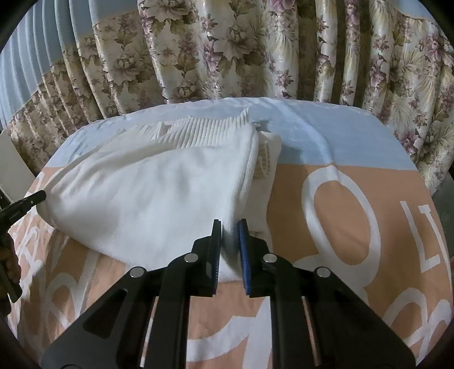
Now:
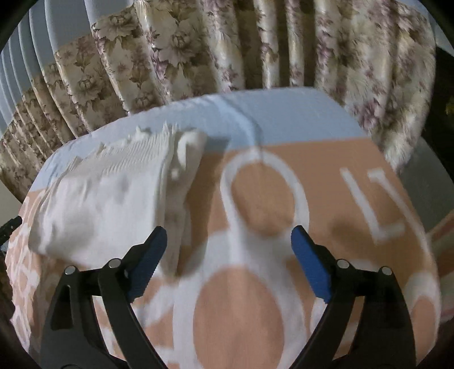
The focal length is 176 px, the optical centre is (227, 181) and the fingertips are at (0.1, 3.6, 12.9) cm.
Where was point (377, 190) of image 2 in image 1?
[425, 225]
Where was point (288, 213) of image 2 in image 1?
[365, 239]
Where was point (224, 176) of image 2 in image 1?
[304, 189]
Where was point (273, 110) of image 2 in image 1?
[339, 128]
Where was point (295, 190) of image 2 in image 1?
[370, 217]
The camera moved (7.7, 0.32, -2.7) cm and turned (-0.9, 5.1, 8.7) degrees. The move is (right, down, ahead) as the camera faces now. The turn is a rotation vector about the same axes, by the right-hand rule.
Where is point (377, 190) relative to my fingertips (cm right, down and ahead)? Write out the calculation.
In image 1: (425, 225)
Lens distortion: too large to triangulate
Depth ~ 16.7 cm
Right of the camera ~ 19.8 cm
Down from the camera ~ 1.3 cm
Offset = (right, down, depth) - fingertips = (19.8, 1.3, 16.7) - (0.1, 3.6, 12.9) = (19.7, -2.3, 3.8) cm
Is that point where the fingertips would close? no
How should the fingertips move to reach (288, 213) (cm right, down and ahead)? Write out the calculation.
In image 1: (365, 239)
Lens distortion: too large to triangulate
Depth ~ 17.5 cm
Right of the camera ~ 6.4 cm
Down from the camera ~ 3.4 cm
Offset = (right, down, depth) - fingertips = (6.4, 3.4, 17.5) - (0.1, 3.6, 12.9) = (6.3, -0.2, 4.6) cm
Is that point where the fingertips would close? no
